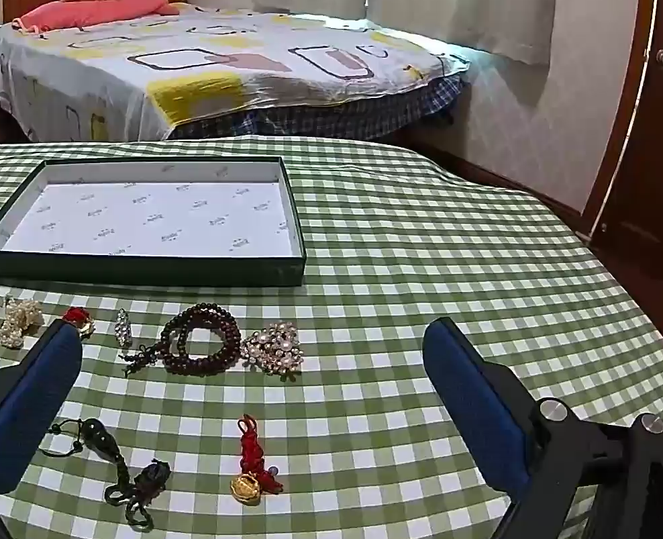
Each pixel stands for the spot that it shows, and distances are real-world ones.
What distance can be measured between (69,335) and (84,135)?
3.257ft

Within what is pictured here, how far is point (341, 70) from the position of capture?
3.621ft

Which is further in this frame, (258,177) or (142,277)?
(258,177)

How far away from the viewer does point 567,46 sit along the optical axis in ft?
4.284

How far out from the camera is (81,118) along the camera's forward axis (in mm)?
834

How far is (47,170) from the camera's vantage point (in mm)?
448

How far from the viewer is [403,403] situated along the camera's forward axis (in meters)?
0.303

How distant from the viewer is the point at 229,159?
1.671ft

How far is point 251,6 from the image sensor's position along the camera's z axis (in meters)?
2.090

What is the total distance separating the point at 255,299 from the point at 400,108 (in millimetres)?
1154

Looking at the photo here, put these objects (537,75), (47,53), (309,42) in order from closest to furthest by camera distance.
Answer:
(47,53) → (309,42) → (537,75)

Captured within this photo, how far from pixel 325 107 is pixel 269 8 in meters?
1.468

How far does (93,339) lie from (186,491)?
0.151 meters

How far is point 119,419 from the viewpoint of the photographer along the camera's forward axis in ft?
0.811

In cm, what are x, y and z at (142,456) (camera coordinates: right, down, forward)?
(-11.5, 12.7, 23.1)

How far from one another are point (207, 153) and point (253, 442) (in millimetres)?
495

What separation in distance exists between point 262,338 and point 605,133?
1.707 metres

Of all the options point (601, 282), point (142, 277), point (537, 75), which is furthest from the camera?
point (537, 75)

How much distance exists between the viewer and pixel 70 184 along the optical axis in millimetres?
467

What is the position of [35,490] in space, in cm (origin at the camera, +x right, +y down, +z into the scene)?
(-17.4, 15.2, 18.6)

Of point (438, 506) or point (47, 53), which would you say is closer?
point (438, 506)

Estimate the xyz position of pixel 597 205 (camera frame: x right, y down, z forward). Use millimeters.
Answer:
(1170, -217, 1513)

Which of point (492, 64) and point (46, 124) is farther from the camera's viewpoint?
point (492, 64)
